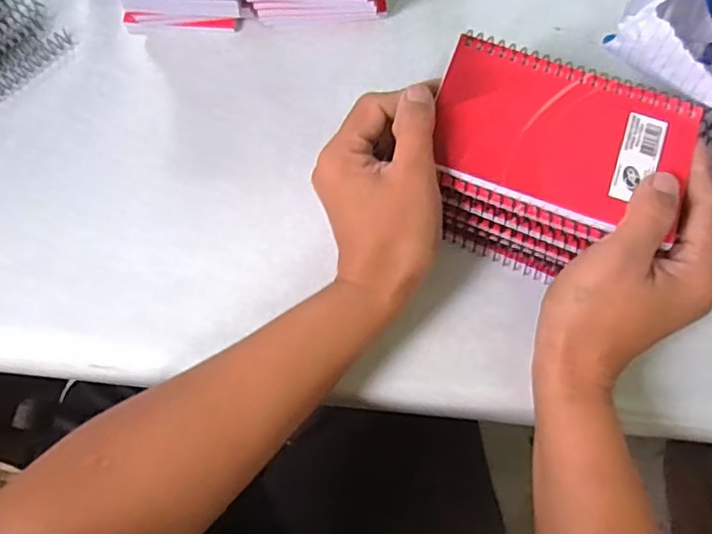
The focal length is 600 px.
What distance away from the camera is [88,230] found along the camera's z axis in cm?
37.0

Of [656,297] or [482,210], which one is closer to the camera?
[656,297]

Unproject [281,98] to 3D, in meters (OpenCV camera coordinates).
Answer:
(-0.051, -0.114, 0.389)

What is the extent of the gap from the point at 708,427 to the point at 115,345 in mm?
341

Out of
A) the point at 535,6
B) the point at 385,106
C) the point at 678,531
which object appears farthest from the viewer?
the point at 678,531

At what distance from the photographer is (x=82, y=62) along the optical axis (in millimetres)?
397

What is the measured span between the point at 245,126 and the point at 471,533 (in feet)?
1.28

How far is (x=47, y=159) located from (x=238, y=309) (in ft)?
0.55

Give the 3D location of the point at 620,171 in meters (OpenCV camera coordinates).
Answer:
(0.133, -0.050, 0.309)

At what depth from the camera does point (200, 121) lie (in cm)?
38.7

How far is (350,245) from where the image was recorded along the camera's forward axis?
1.028ft

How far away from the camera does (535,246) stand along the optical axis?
0.33 meters

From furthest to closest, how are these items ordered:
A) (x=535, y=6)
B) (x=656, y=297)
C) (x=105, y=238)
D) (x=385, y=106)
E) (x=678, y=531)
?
(x=678, y=531)
(x=535, y=6)
(x=105, y=238)
(x=385, y=106)
(x=656, y=297)

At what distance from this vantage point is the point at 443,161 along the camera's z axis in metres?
0.31

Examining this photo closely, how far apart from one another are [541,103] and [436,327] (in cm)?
13.8

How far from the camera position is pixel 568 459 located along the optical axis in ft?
0.98

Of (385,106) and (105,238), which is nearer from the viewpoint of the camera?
(385,106)

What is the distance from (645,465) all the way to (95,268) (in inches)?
42.35

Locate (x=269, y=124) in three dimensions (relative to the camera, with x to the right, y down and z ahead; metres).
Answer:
(-0.058, -0.095, 0.385)

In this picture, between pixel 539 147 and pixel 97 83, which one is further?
pixel 97 83

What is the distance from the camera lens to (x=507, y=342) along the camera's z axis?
357mm

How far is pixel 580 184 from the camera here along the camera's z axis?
0.31 metres

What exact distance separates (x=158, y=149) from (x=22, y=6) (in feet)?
0.52
